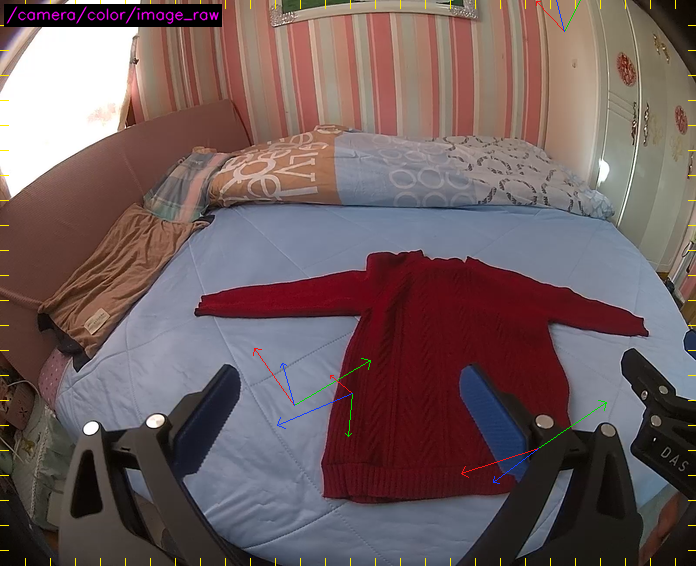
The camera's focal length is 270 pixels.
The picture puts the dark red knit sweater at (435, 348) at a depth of forty-four centimetres.
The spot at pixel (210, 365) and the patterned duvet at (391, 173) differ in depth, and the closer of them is the spot at pixel (210, 365).
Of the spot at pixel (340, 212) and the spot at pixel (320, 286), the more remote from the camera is the spot at pixel (340, 212).
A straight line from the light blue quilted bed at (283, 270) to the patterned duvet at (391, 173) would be fifty-one centimetres long.
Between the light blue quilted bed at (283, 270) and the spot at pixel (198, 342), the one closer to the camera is the spot at pixel (198, 342).
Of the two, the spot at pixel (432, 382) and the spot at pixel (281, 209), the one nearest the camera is the spot at pixel (432, 382).
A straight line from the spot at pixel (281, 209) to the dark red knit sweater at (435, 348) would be seventy-nine centimetres long.
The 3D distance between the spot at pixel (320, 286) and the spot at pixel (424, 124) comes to one hundred fifty-two centimetres.
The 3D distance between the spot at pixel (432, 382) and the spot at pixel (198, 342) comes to forty-six centimetres.
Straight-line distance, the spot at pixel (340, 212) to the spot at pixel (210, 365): sixty-six centimetres.
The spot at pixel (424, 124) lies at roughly one hundred fifty-one centimetres from the camera.
